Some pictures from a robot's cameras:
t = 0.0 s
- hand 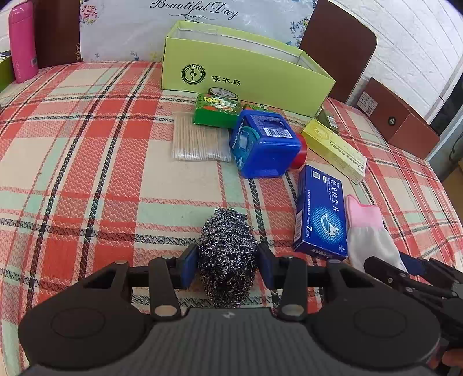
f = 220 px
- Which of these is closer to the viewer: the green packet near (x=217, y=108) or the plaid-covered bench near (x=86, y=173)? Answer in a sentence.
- Of the plaid-covered bench near (x=86, y=173) and the green packet near (x=217, y=108), the one nearer the lens is the plaid-covered bench.
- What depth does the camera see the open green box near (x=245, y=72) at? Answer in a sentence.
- The distance between the lens and the open green box near (x=245, y=72) is 11.1 in.
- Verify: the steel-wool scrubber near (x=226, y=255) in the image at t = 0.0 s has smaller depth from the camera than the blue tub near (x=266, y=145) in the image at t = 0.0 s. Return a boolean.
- true
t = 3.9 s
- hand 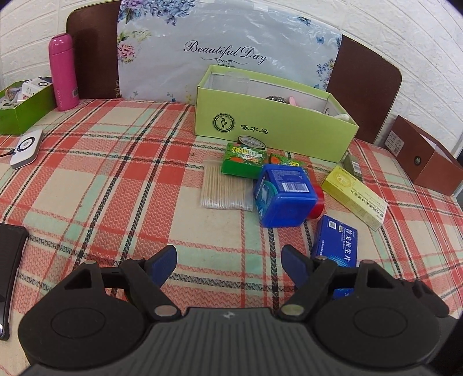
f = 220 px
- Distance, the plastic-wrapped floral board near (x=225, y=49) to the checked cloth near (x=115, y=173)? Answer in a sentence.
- The real-world distance between the plastic-wrapped floral board near (x=225, y=49) and the checked cloth near (x=115, y=173) is approximately 12.7 in.
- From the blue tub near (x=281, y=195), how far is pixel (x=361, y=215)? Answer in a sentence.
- In the real scene, the blue tub near (x=281, y=195) and pixel (x=361, y=215) are separated by 6.6 in, point to point.
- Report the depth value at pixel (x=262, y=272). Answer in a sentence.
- From the viewpoint of this photo, pixel (x=262, y=272) is 8.2 in away.
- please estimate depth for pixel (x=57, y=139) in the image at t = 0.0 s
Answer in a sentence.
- From where the picture was taken, pixel (x=57, y=139) in the image at t = 0.0 s is about 7.5 in away.
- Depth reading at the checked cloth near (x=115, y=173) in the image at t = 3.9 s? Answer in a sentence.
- The depth of the checked cloth near (x=115, y=173) in the image at t = 3.9 s is 10.5 in.
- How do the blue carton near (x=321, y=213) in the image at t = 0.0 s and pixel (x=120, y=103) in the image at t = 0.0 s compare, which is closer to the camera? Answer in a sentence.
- Weighing the blue carton near (x=321, y=213) in the image at t = 0.0 s against pixel (x=120, y=103) in the image at t = 0.0 s for camera distance, the nearer is the blue carton near (x=321, y=213) in the image at t = 0.0 s.
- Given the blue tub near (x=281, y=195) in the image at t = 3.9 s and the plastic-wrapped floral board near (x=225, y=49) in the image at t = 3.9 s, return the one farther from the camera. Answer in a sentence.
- Between the blue tub near (x=281, y=195) in the image at t = 3.9 s and the plastic-wrapped floral board near (x=225, y=49) in the image at t = 3.9 s, the greater distance from the camera belongs to the plastic-wrapped floral board.
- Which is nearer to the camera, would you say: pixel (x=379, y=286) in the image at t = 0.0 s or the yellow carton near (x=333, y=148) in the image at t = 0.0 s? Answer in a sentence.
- Of the two, pixel (x=379, y=286) in the image at t = 0.0 s and the yellow carton near (x=333, y=148) in the image at t = 0.0 s, the one nearest the camera is pixel (x=379, y=286) in the image at t = 0.0 s.
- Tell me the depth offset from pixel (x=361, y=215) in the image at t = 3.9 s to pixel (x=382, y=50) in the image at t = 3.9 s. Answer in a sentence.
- Taking pixel (x=361, y=215) in the image at t = 3.9 s as the reference, pixel (x=382, y=50) in the image at t = 3.9 s is farther away by 1.9 in.
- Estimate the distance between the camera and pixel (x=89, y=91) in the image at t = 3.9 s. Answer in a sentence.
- From the lens, pixel (x=89, y=91) in the image at t = 3.9 s is about 16.5 in away.
